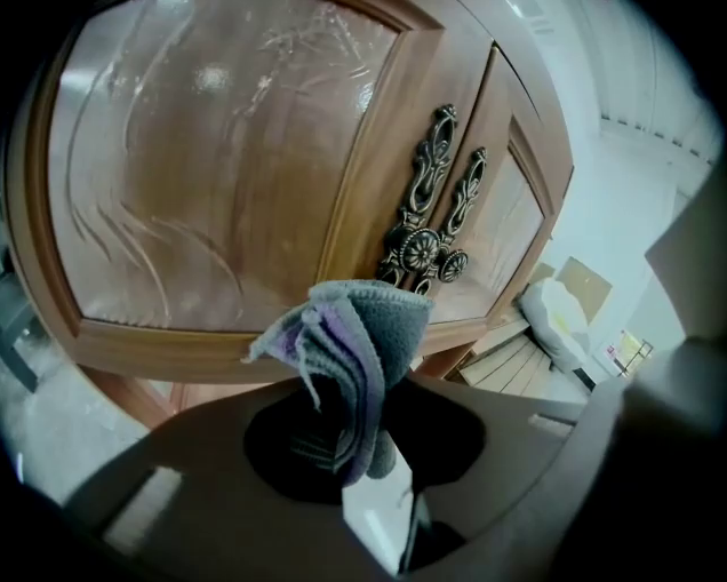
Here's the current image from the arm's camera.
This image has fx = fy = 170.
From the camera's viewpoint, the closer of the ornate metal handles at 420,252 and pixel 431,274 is the ornate metal handles at 420,252.
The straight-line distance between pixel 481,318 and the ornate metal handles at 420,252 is 25 centimetres.
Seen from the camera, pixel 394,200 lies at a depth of 8 centimetres.
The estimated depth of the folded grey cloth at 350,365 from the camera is 7 centimetres.
